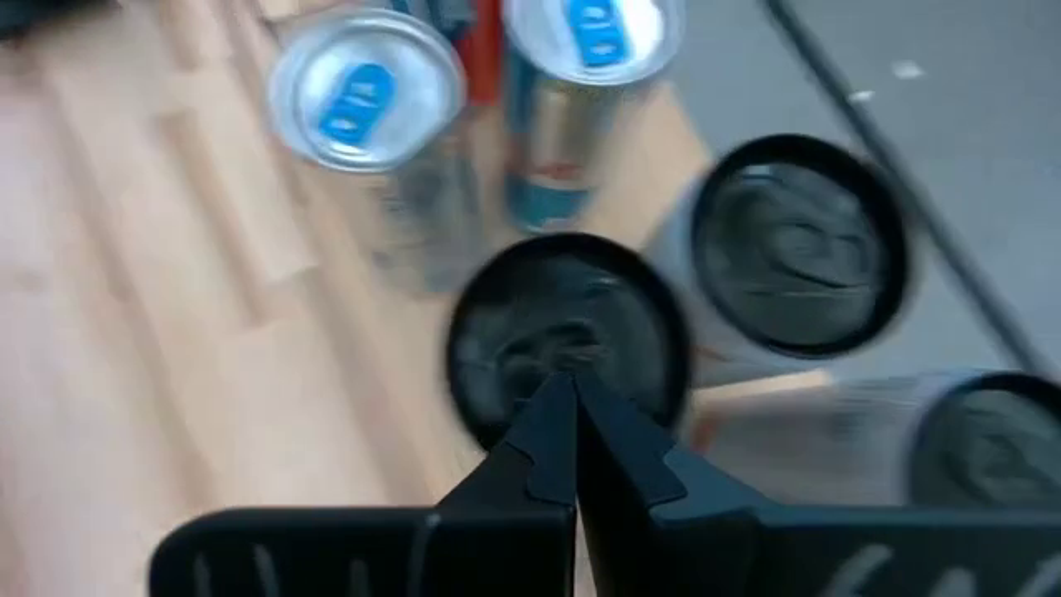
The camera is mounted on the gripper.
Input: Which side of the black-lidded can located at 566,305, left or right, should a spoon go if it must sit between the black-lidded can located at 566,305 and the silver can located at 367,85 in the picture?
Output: left
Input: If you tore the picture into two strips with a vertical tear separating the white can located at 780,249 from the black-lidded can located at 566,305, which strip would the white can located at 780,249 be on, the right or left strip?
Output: right
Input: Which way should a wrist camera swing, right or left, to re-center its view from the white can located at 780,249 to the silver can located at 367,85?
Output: left
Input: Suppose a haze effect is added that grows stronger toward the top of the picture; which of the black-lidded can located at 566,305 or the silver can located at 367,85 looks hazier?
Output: the silver can
